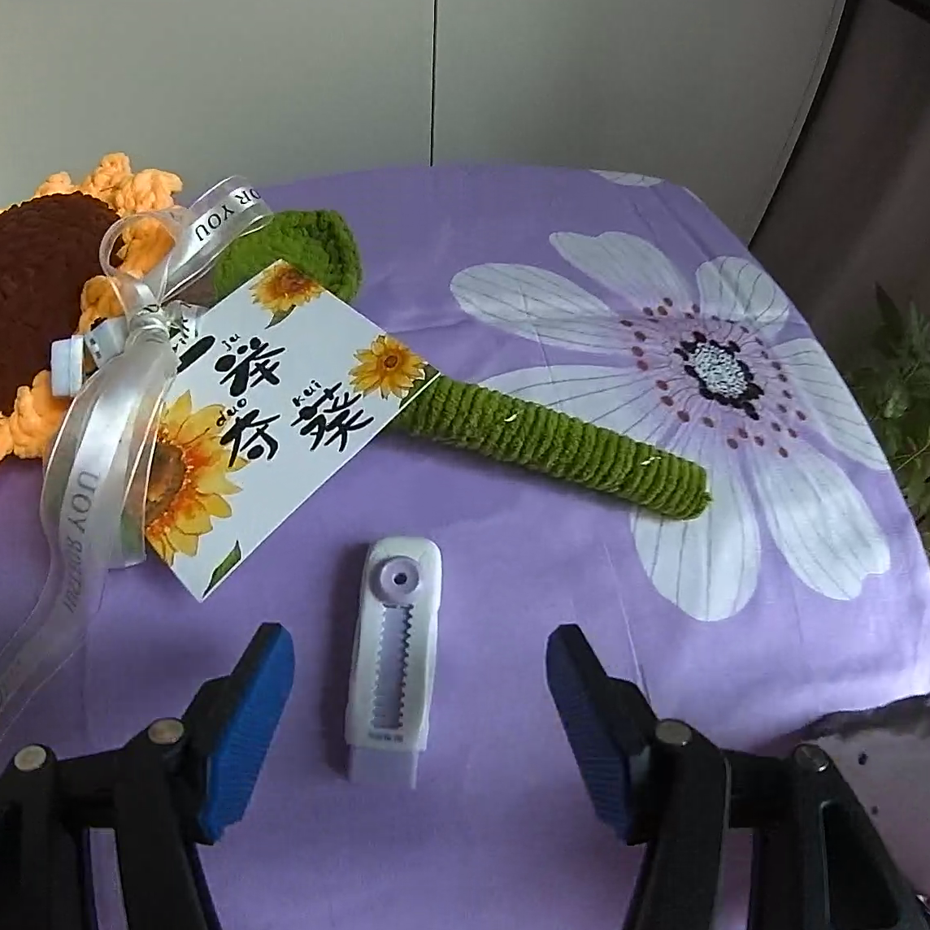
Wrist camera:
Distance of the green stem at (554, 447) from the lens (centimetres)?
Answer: 16.9 centimetres.
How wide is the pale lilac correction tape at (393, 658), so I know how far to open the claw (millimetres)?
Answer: 24 millimetres.
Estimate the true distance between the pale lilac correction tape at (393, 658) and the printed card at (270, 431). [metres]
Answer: 0.083 metres.
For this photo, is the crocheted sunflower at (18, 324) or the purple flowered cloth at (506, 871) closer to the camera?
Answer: The purple flowered cloth.
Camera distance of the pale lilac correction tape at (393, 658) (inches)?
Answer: 5.6 inches.
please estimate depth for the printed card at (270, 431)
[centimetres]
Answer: 15.9 centimetres.
